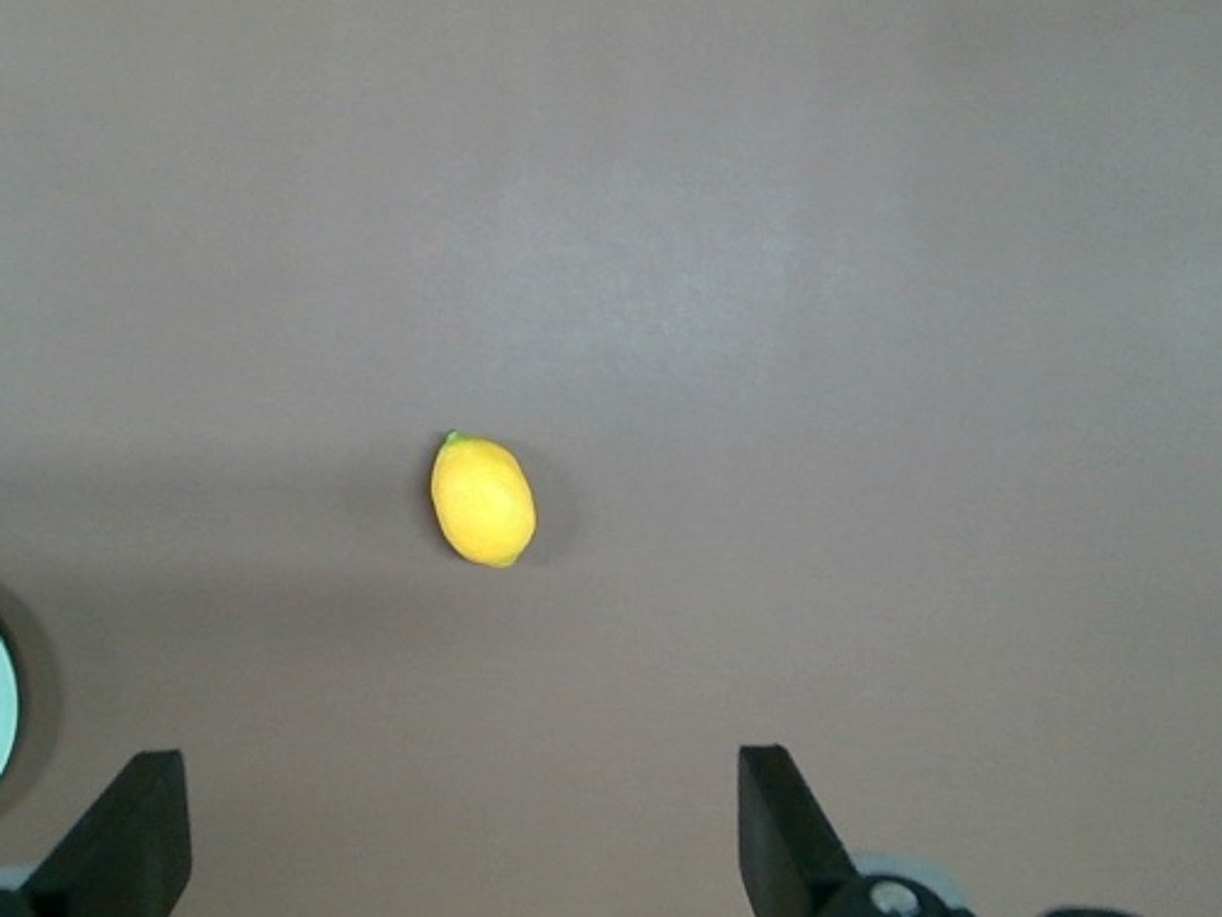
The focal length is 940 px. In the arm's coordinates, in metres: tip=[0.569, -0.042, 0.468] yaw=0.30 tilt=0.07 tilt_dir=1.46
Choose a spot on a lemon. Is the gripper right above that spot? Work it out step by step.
Lemon: at (481, 493)
Where the gripper would land: (484, 482)
Gap right in the picture ≈ -0.002 m
Gap up in the picture ≈ -0.007 m
Picture right, in the arm's axes = (cos(yaw), sin(yaw)) = (cos(0.30), sin(0.30)) = (0.955, 0.296)
Picture up, in the arm's axes = (-sin(yaw), cos(yaw)) = (-0.296, 0.955)
Move = gap right · picture right + gap up · picture up = -0.002 · (0.955, 0.296) + (-0.007) · (-0.296, 0.955) = (0.000, -0.007) m
Goal = tip + move = (0.569, -0.042) + (0.000, -0.007) = (0.569, -0.049) m
Distance to move = √(0.000² + (-0.007)²) = 0.007 m
Lined up (within 0.02 m)? 0.007 < 0.02, so yes
